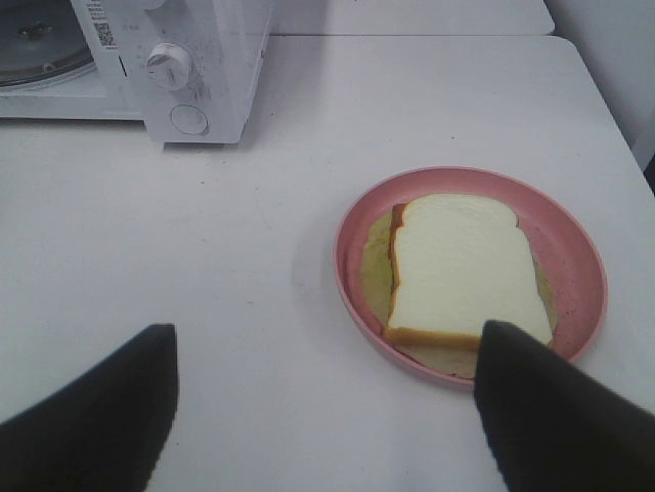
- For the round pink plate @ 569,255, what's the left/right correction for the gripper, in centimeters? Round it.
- Seen from the wrist camera, the round pink plate @ 569,255 is offset from the fingertips by 20 cm right.
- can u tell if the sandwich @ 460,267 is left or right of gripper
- With the gripper as reference, the sandwich @ 460,267 sits to the right.
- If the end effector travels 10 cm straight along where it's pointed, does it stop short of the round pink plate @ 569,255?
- yes
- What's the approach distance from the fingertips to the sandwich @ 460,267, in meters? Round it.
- Moving straight along its axis, the tool tip reaches the level of the sandwich @ 460,267 after 0.23 m.
